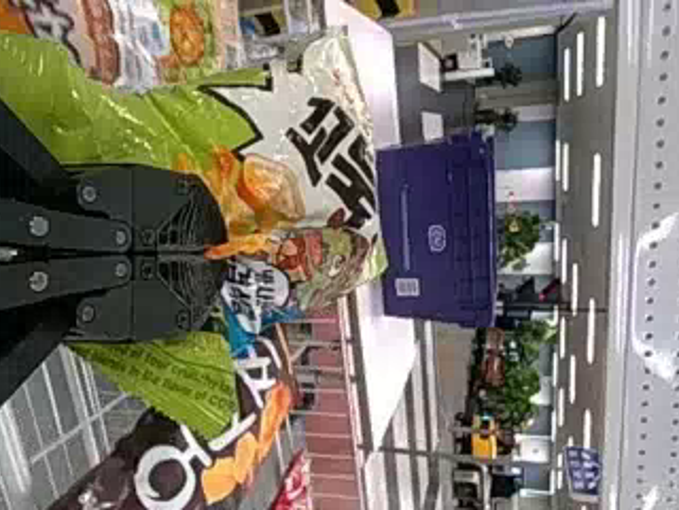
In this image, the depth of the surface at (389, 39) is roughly one hundred forty-five centimetres.
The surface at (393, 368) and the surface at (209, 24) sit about one hundred twenty-eight centimetres from each other.
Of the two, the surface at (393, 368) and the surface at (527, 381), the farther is the surface at (527, 381).
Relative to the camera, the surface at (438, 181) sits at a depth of one hundred twenty centimetres.
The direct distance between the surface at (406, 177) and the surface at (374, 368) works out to fifty-four centimetres.
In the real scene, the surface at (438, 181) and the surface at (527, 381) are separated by eight hundred ninety-nine centimetres, point to point.
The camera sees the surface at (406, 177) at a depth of one hundred twenty-four centimetres.
